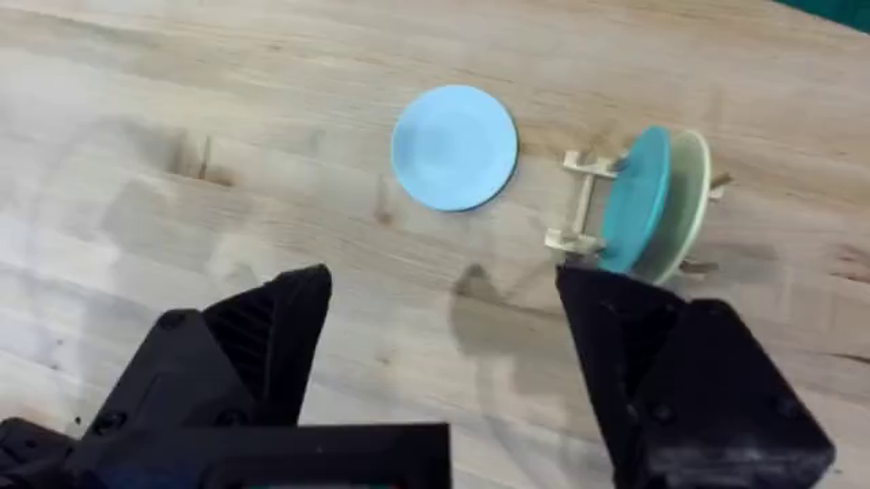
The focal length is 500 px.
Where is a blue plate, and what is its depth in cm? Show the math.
Position in the image: (454, 133)
Edges: (392, 148), (517, 148)
Apparent span = 517 - 392 = 125 px
True span: about 11.3 cm
Depth = focal length * true span / apparent span = 500 * 11.3 / 125 = 45.2 cm
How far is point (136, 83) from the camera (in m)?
0.524
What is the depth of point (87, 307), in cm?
51.4
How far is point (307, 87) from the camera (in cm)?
48.6
